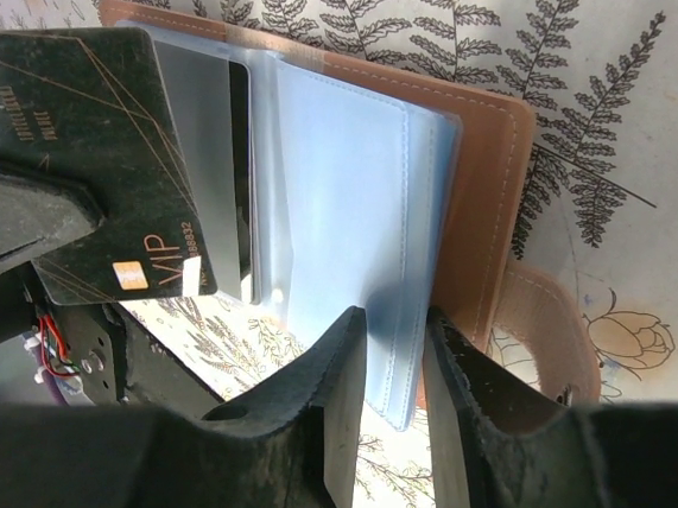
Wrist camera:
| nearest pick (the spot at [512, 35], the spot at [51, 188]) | The spot at [512, 35]. |
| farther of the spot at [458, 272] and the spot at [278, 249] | The spot at [278, 249]. |
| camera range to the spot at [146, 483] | 3.3 cm. |
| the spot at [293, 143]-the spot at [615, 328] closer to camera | The spot at [615, 328]. |
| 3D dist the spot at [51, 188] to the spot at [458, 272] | 11.2 cm. |
